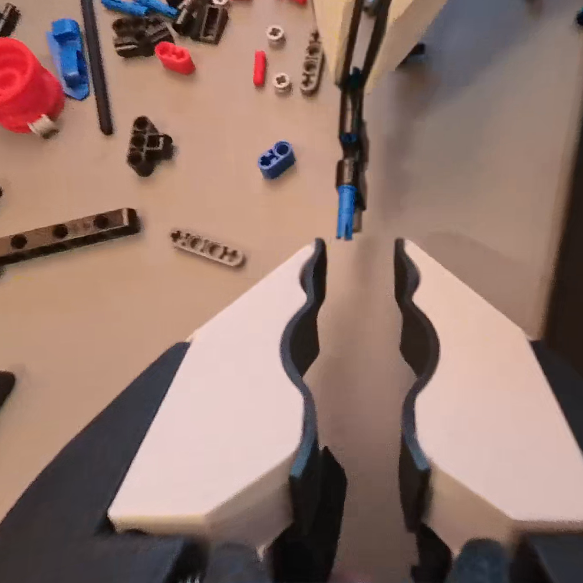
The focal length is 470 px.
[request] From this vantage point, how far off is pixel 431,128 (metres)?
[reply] Around 0.186 m.
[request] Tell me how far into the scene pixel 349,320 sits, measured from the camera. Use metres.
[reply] Around 0.172 m.
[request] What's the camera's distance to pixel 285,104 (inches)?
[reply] Around 8.0 in.
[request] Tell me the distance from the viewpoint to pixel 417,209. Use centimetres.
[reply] Around 17.8 cm.
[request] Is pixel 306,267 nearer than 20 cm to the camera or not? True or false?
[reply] True.
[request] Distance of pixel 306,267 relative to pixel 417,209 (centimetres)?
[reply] Around 7.8 cm.
